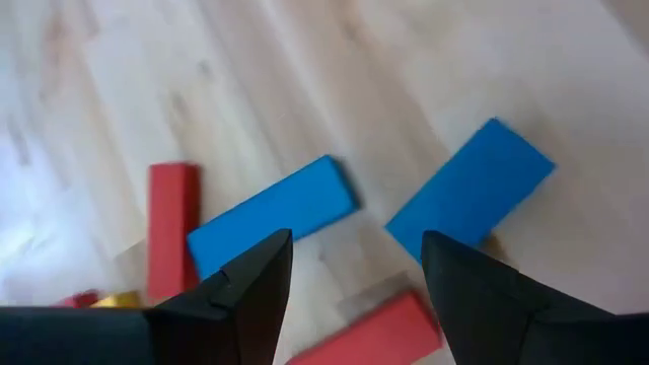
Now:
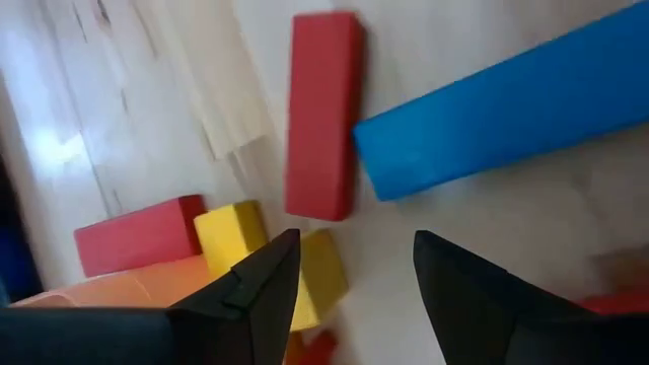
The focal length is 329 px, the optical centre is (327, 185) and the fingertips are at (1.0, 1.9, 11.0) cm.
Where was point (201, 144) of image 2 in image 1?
[96, 251]
